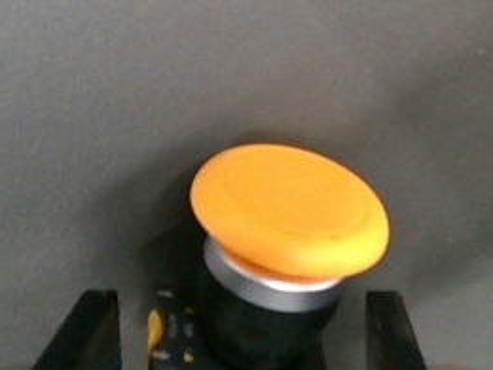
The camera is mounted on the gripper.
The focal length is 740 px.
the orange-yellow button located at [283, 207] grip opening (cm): 3.9
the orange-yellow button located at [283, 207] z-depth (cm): 13.9
